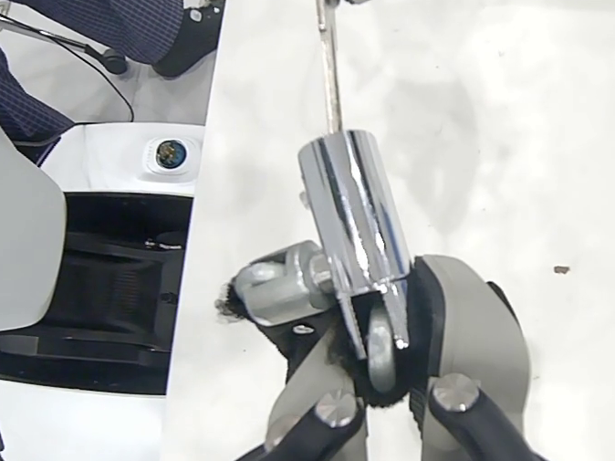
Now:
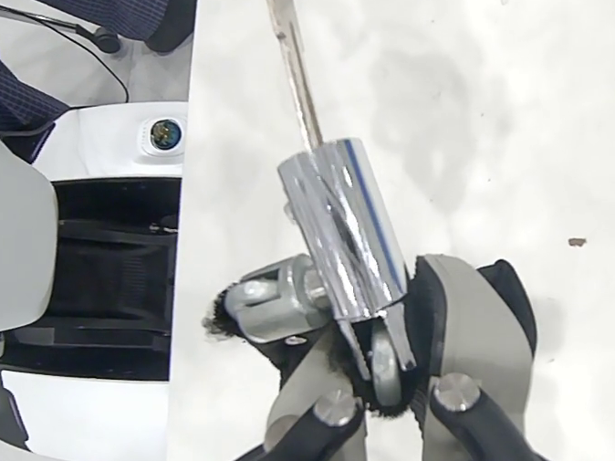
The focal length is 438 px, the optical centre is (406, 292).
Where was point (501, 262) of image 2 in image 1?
[493, 284]
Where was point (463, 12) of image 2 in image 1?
[465, 58]
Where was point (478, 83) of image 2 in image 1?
[477, 121]
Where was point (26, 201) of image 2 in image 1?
[36, 204]
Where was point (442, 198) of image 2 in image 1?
[441, 219]
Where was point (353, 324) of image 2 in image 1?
moved
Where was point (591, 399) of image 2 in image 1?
[573, 414]
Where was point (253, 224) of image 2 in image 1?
[260, 238]
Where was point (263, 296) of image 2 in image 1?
moved
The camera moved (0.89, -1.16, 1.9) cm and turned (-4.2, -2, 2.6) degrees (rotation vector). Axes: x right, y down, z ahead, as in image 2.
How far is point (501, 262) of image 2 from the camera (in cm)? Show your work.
Same point in image 1: (493, 284)
Lens distortion: small
Corrected for the turn = (493, 284) rotated by (4.2, 2, -2.6) degrees = (508, 247)
Parallax in y = 247 - 262 = -15 px
Pixels from centre = 247 - 292 = -45 px
Depth = (focal length * move down - pixels from centre * move ahead) / parallax = (438 * (-1.16) - (-45) * 1.9) / (-15) = (-508.08 - (-85.5)) / (-15) = -422.58 / (-15) = 28.2 cm
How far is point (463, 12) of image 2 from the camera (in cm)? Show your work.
Same point in image 1: (465, 58)
Lens distortion: too large to triangulate
Estimated depth ~ 29.7 cm
